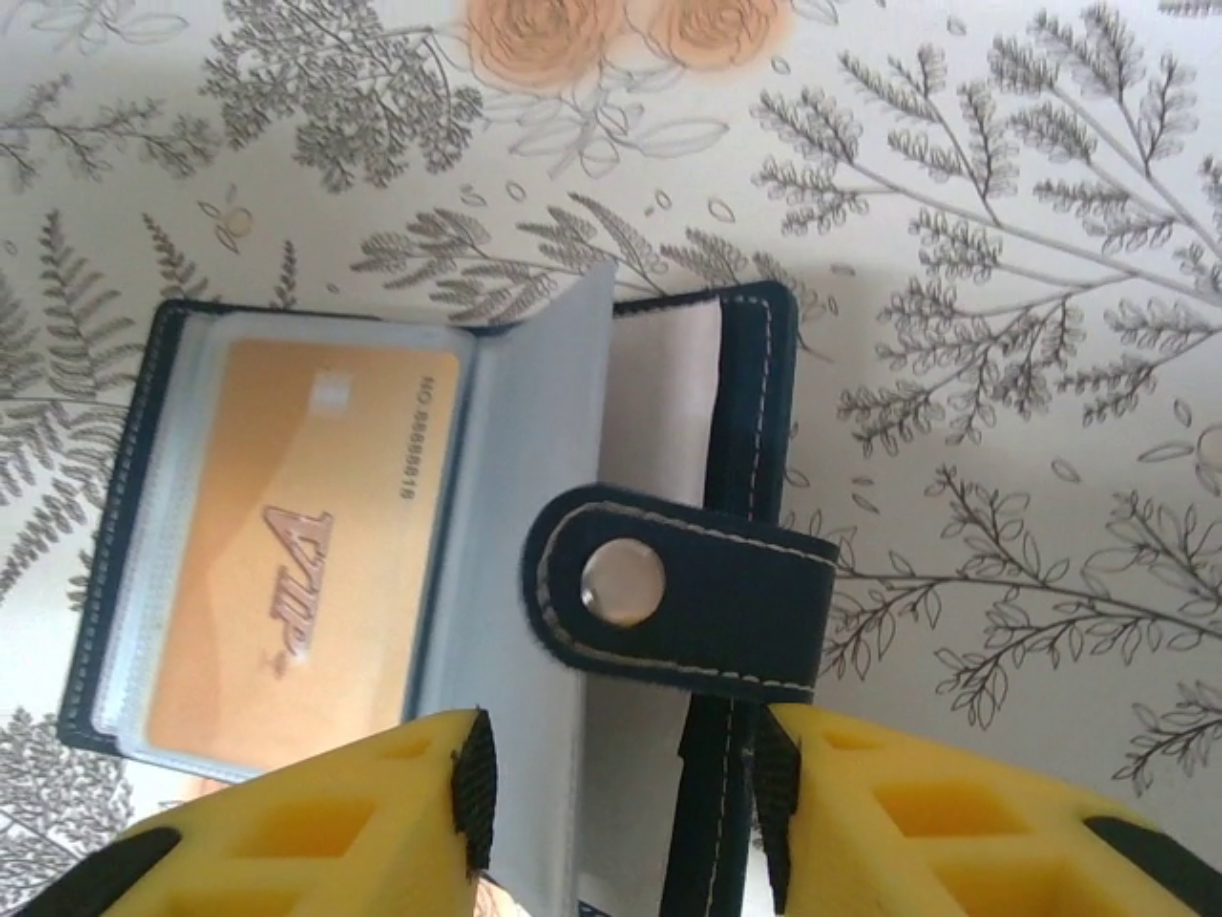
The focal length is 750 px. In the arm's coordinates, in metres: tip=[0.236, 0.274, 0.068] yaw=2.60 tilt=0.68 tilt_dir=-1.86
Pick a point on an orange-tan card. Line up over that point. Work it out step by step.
Orange-tan card: pixel (294, 612)
Spot straight below the gripper: (678, 697)
Offset right in the picture ≈ -0.074 m
Offset up in the picture ≈ 0.018 m
Picture right, in the arm's axes = (cos(yaw), sin(yaw)) = (cos(2.60), sin(2.60)) = (-0.857, 0.516)
Picture up, in the arm's axes = (-sin(yaw), cos(yaw)) = (-0.516, -0.857)
Move = offset right * picture right + offset up * picture up = -0.074 * (-0.857, 0.516) + 0.018 * (-0.516, -0.857) = (0.054, -0.054) m
Target = tip + move = (0.236, 0.274) + (0.054, -0.054) = (0.290, 0.220) m
Length of the move = sqrt(0.054^2 + (-0.054)^2) = 0.076 m
Lined up before moving (within 0.02 m)? 0.076 >= 0.02, so no
